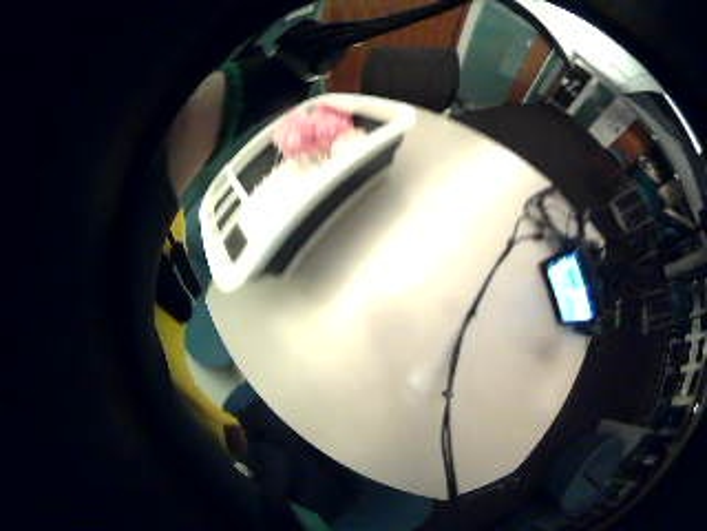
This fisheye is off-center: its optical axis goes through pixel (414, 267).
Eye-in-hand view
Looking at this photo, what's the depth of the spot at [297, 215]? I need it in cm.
13.3 centimetres
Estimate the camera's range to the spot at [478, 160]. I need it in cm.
35.5 centimetres
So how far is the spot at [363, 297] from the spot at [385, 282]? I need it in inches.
1.5 inches
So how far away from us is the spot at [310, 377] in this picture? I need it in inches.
7.7 inches
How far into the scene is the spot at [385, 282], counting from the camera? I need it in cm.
25.2 centimetres
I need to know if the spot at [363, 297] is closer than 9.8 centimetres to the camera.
no
